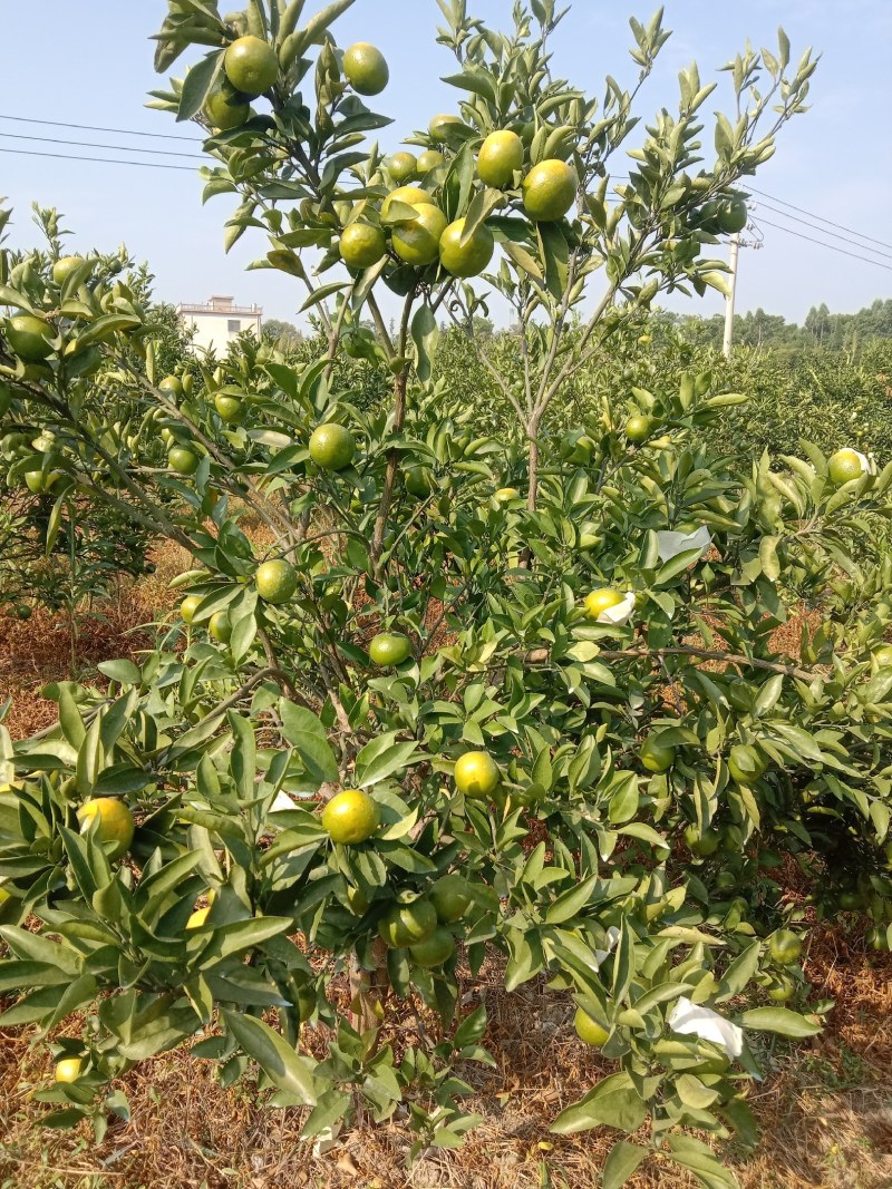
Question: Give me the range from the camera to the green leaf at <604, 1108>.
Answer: From where the picture was taken, the green leaf at <604, 1108> is about 93.8 centimetres away.

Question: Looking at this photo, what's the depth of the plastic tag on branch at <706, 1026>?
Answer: The camera's distance to the plastic tag on branch at <706, 1026> comes out to 105.8 centimetres.

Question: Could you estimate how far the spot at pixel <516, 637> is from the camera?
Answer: The camera is separated from the spot at pixel <516, 637> by 152.5 centimetres.

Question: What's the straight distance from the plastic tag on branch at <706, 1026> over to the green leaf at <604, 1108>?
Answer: Straight-line distance, the plastic tag on branch at <706, 1026> to the green leaf at <604, 1108>: 18.3 centimetres.

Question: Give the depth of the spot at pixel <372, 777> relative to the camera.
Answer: In this image, the depth of the spot at pixel <372, 777> is roughly 107.5 centimetres.

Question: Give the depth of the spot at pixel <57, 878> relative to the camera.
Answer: The depth of the spot at pixel <57, 878> is 95.0 centimetres.

